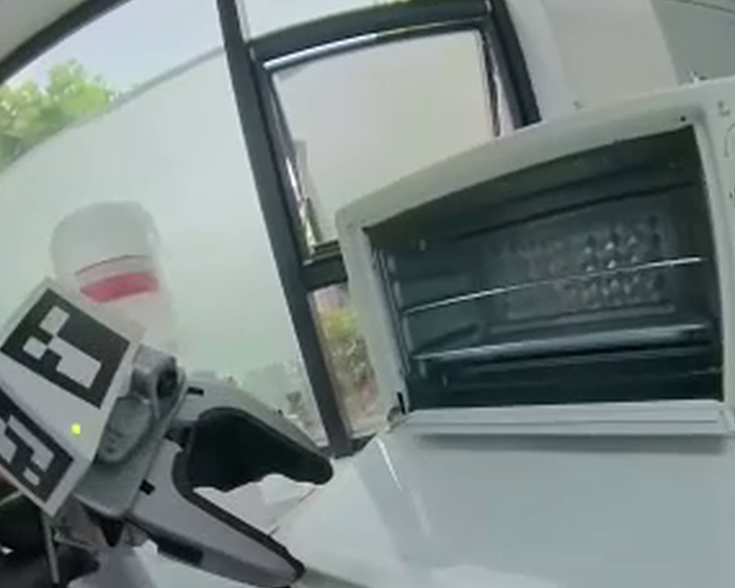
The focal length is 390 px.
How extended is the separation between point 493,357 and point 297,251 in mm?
1069

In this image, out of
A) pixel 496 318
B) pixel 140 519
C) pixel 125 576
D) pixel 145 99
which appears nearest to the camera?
pixel 140 519

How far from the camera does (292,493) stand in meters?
1.11

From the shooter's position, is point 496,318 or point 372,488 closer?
point 372,488

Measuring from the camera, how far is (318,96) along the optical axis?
149.6 centimetres

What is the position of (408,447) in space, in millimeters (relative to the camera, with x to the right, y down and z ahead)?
(44, 162, 392)

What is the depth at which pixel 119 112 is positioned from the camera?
4.932 feet

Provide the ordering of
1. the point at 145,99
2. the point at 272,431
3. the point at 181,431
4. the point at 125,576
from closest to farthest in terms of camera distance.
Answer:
the point at 181,431 → the point at 272,431 → the point at 125,576 → the point at 145,99

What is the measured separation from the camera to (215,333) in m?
1.44

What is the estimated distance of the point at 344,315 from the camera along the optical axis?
1424mm

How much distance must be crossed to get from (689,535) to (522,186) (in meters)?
0.30

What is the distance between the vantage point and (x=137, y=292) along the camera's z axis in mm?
952

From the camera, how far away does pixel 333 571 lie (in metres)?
0.21

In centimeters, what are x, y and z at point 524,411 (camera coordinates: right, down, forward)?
(14.8, 10.4, 33.5)

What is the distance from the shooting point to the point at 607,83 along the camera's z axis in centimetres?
86.9

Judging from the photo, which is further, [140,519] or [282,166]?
[282,166]

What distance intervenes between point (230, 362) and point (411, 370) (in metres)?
1.15

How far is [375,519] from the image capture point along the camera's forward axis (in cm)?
26.4

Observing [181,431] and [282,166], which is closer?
[181,431]

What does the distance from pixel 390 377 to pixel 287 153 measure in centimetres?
121.0

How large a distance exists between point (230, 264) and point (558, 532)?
4.618 ft

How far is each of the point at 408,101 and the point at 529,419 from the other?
142.4 centimetres

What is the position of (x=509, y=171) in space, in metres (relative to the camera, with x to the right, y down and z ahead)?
(0.118, -0.109, 0.333)
